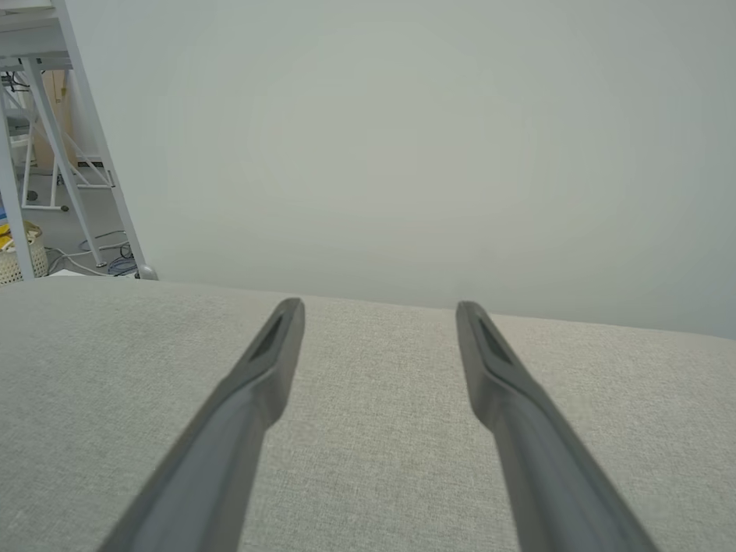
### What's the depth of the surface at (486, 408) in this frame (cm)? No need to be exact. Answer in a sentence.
The camera is 8 centimeters from the surface at (486, 408).

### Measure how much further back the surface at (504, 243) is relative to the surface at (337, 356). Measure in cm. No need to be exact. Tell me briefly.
Approximately 24 centimeters.

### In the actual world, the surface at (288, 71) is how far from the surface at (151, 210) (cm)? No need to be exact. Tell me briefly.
Around 41 centimeters.

